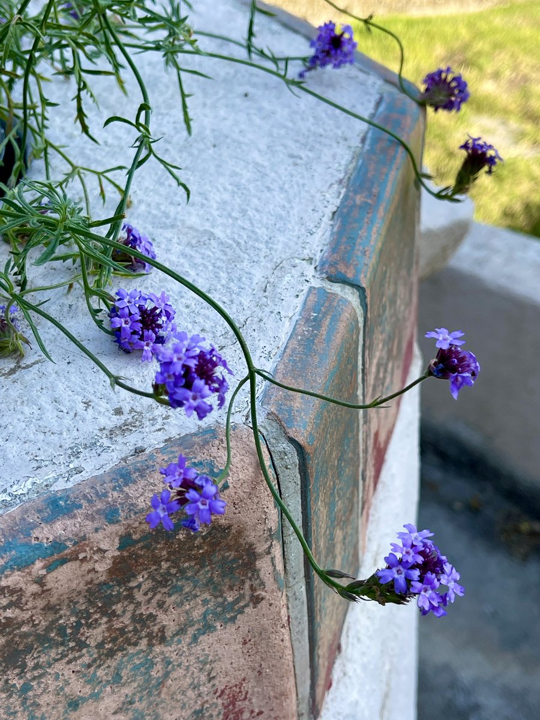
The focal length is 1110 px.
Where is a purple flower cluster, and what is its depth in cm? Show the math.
Pixel: (421, 572)
Edge pixels: (397, 533), (446, 613)
Apparent span = √((446 - 397)² + (613 - 533)²) = 94 px
Actual span ≈ 2.9 cm
Depth = focal length × actual span / apparent span = 1110 × 2.9 / 94 = 34.2 cm
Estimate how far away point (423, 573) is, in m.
0.342
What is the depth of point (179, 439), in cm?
35.3
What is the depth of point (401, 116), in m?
0.507
